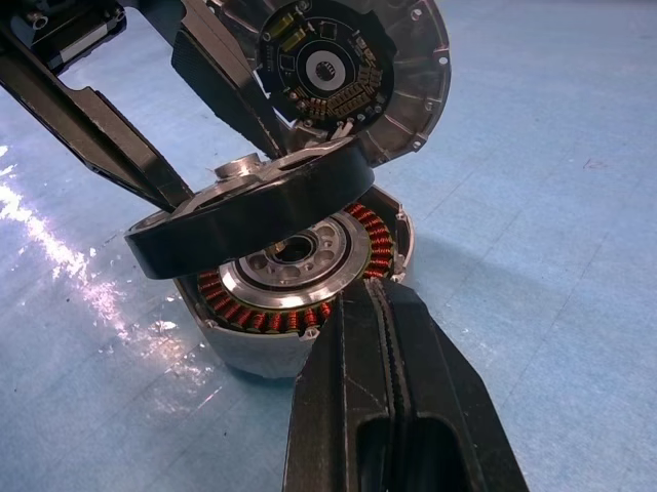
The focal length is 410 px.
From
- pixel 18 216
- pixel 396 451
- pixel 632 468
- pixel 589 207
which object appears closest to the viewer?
pixel 396 451

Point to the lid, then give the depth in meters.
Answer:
(370,73), 0.156 meters

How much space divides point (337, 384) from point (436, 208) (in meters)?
0.194

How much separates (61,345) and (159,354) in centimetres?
5.4

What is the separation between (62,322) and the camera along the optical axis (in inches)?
8.01

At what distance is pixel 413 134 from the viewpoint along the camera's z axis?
0.540 ft

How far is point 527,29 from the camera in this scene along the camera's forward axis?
0.420m

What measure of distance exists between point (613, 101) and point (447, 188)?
16.8cm

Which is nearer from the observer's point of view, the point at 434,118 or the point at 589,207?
the point at 434,118

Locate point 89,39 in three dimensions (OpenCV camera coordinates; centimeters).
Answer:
(-8.1, -7.2, 13.9)

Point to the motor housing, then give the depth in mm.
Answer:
(307, 328), 136 mm

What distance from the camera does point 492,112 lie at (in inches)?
12.48

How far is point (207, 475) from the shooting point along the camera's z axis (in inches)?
5.58

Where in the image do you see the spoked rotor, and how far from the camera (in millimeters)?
(256, 214), 99 millimeters

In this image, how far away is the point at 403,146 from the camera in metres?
0.169

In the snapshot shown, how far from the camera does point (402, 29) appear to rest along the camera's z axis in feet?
0.453

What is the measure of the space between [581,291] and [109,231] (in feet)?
0.873

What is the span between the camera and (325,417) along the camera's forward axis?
60 millimetres

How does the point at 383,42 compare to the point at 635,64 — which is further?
the point at 635,64

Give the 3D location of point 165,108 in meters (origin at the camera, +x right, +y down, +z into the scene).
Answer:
(-0.153, -0.134, 0.388)
